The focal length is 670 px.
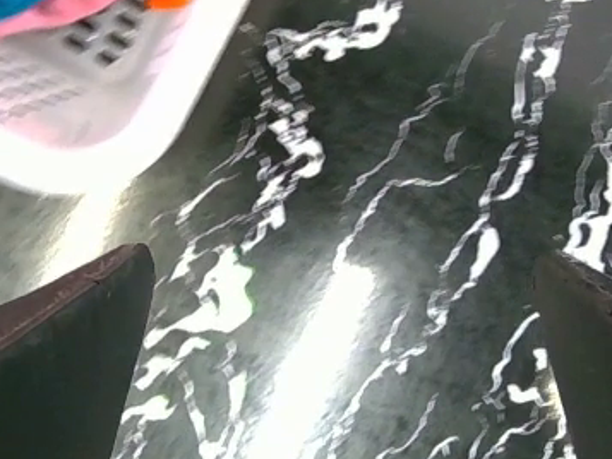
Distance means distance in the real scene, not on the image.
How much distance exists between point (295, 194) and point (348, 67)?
0.217 feet

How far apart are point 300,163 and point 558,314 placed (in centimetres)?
19.8

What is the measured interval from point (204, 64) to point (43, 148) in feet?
0.182

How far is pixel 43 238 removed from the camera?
1.028 ft

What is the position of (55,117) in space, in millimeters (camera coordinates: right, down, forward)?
(-88, -40, 239)

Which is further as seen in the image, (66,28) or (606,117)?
(606,117)

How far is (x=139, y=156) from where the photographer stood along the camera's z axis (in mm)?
212

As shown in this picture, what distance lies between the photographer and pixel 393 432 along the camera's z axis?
34.0 centimetres

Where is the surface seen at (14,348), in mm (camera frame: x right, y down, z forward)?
(-39, 16, 93)

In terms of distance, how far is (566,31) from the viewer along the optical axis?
1.062 feet

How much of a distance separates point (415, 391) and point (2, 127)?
226 millimetres

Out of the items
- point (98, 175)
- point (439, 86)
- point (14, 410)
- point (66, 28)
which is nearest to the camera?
point (14, 410)

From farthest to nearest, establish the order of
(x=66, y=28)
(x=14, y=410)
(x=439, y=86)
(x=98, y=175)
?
1. (x=439, y=86)
2. (x=66, y=28)
3. (x=98, y=175)
4. (x=14, y=410)

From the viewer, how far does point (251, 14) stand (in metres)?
0.309

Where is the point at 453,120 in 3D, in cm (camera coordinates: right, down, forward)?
(7.3, -5.4, 32.4)

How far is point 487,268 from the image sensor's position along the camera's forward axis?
33.4cm

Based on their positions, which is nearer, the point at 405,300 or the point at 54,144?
the point at 54,144

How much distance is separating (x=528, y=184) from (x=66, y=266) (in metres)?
0.226

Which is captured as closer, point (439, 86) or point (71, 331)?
point (71, 331)

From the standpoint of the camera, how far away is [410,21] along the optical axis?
31.6 cm

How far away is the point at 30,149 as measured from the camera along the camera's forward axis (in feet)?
0.684

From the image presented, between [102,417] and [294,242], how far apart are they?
20.2 centimetres

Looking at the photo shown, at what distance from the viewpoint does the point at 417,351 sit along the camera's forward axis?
336 mm
